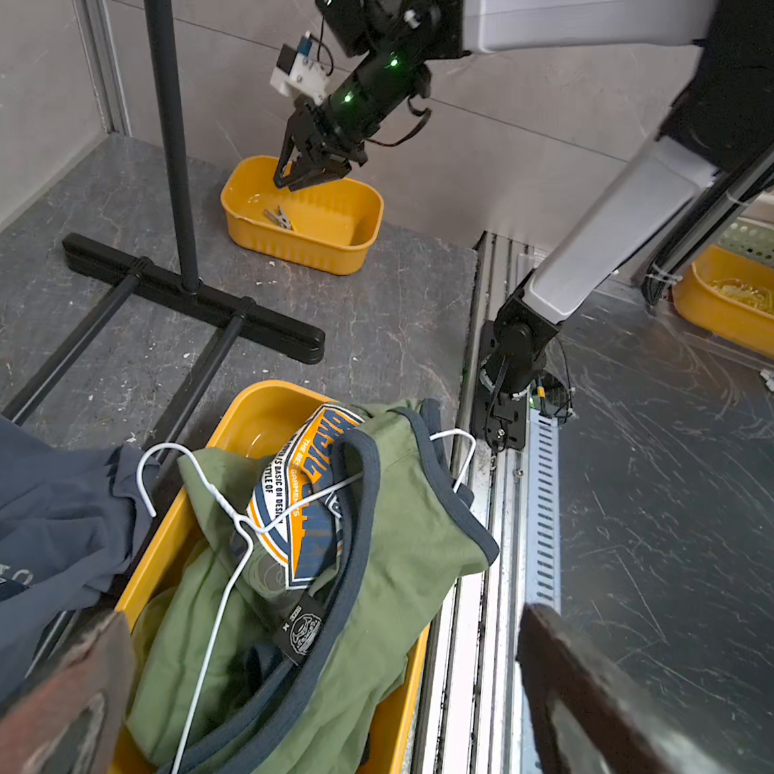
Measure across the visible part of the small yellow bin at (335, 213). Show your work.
Physical size: about 25.9 cm
Edge pixels: (221, 192), (376, 236)
Size in pixels = sqrt((376 - 221)^2 + (236 - 192)^2) = 161 px
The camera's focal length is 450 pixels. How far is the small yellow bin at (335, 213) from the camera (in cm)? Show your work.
Distance = focal length * physical size / size in pixels = 450 * 25.9 / 161 = 72.4 cm
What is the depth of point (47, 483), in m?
0.438
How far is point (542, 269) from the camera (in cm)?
49.2
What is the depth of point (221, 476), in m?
0.432
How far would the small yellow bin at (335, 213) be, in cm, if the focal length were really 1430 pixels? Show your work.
Distance = focal length * physical size / size in pixels = 1430 * 25.9 / 161 = 230.0 cm
